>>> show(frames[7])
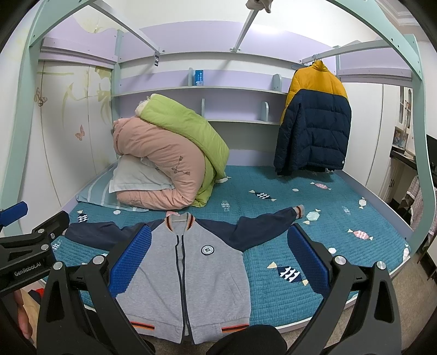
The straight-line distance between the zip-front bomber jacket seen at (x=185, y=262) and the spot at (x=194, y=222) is 223 mm.
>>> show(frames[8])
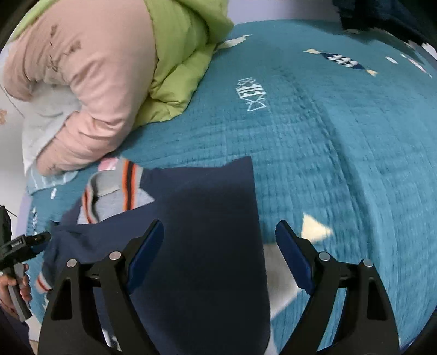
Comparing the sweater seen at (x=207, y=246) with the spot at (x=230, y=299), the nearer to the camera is the spot at (x=230, y=299).
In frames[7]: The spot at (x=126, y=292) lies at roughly 373 mm from the camera.
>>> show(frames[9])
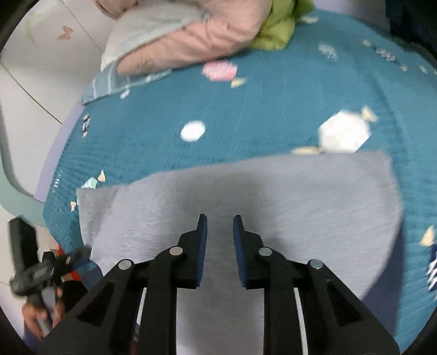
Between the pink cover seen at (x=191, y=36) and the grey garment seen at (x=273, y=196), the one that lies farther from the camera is the pink cover.
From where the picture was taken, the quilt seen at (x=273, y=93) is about 238 mm away.
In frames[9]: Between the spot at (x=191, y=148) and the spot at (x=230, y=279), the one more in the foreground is the spot at (x=230, y=279).
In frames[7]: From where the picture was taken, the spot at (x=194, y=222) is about 739 mm away.
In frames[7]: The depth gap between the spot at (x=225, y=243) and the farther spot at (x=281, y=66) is 440 mm.
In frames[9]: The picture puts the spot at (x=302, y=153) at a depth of 186 mm.
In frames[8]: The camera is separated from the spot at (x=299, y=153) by 165 mm.
